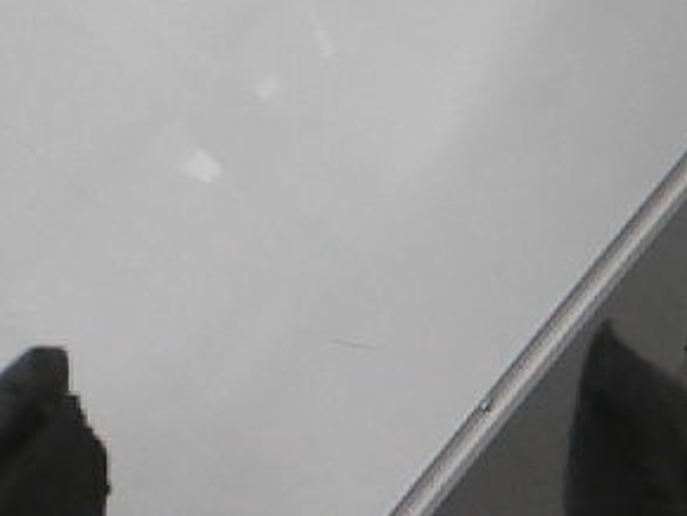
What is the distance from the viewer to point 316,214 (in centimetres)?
34.5

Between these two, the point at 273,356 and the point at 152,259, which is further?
the point at 273,356

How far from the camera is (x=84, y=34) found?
277mm

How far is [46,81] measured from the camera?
27.6 centimetres

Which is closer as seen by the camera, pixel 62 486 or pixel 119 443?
pixel 62 486

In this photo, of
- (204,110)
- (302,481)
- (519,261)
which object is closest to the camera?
(204,110)

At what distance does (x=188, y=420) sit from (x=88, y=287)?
60 millimetres

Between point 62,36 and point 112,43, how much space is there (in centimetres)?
1.3

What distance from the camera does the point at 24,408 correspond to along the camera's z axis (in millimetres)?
101

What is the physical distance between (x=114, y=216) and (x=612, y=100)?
19.3 centimetres

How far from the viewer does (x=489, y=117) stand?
0.374 m

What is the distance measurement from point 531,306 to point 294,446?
0.347 ft

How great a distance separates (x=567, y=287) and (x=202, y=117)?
7.17 inches

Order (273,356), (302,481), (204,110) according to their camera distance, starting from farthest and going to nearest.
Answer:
(302,481) > (273,356) > (204,110)

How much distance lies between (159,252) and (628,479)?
225 mm

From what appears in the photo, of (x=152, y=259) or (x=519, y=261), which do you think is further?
(x=519, y=261)

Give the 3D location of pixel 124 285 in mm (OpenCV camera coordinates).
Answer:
(-59, 7, 313)

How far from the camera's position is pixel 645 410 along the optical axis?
104 mm

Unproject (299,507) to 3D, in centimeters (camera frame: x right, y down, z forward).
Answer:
(-1.4, 8.2, 39.1)

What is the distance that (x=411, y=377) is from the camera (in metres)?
0.401

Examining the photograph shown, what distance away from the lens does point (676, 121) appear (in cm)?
43.7

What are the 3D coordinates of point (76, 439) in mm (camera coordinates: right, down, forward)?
(-24, 16, 108)

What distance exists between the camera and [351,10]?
324 millimetres
